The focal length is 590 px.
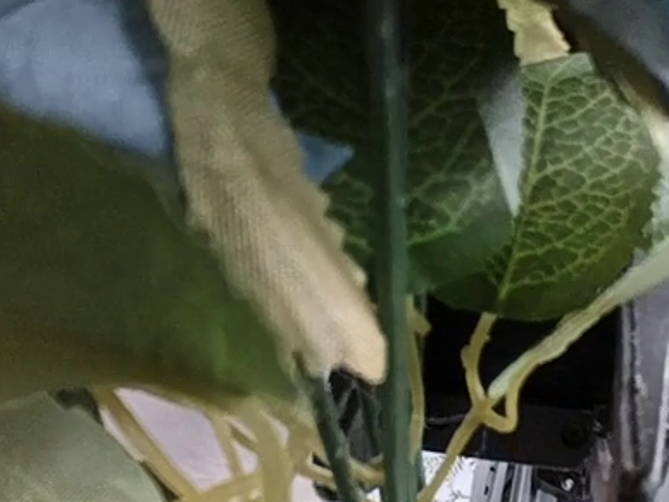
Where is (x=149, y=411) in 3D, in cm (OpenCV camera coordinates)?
(-15.0, 12.7, 44.6)

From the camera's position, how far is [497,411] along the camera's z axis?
155mm

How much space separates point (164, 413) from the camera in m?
0.449

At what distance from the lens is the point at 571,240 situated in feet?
0.339

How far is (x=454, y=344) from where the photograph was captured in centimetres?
16.7

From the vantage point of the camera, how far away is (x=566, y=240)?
0.103m

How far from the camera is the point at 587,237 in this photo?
0.338 ft

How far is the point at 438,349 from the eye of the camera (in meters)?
0.167

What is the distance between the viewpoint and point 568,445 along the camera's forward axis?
151mm

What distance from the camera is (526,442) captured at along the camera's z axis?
0.505 feet
